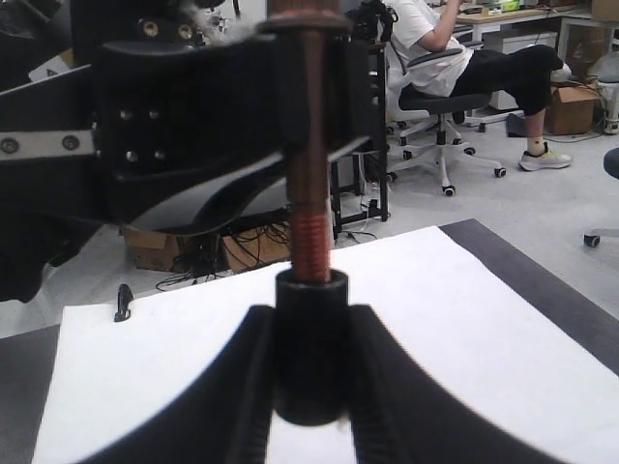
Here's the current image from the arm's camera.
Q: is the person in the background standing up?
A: No, they're seated
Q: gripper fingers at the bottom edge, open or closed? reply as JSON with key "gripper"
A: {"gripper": "closed"}
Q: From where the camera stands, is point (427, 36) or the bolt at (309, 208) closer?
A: The bolt at (309, 208)
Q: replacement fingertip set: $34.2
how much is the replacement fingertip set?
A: $34.2
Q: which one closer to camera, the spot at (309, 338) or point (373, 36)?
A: The spot at (309, 338)
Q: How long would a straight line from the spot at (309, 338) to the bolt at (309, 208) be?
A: Approx. 3cm
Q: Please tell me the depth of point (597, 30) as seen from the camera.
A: Approx. 309cm
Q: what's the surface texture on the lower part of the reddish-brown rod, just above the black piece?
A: ridged, like screw threads
